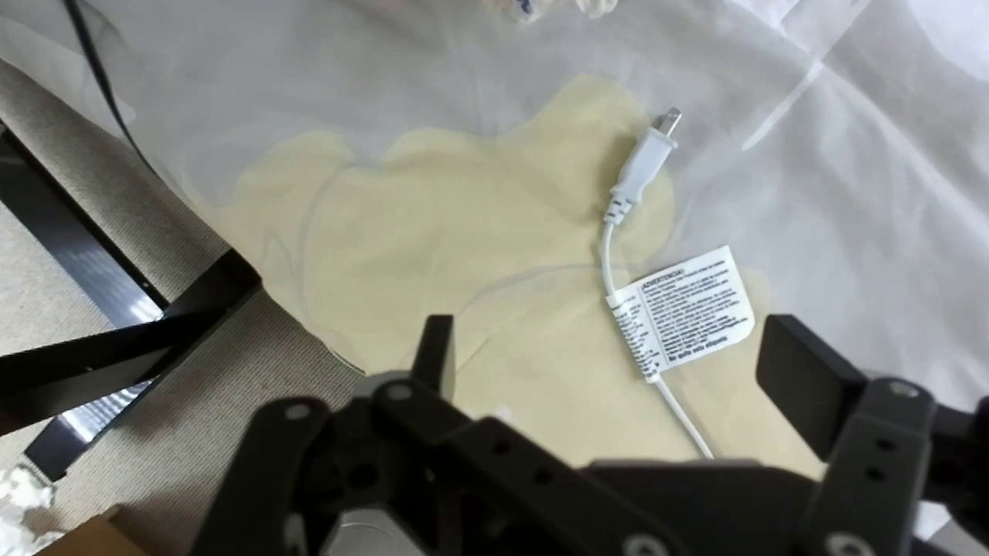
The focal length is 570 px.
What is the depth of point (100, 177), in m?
1.051
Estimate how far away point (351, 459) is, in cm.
11.2
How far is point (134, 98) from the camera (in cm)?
32.4
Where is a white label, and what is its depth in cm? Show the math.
Pixel: (681, 310)
Edge pixels: (626, 340), (742, 286)
Size in pixels = √((742 − 626)² + (340 − 286)²) = 128 px
True size ≈ 7.0 cm
Distance = focal length × true size / size in pixels = 570 × 7.0 / 128 = 31.2 cm
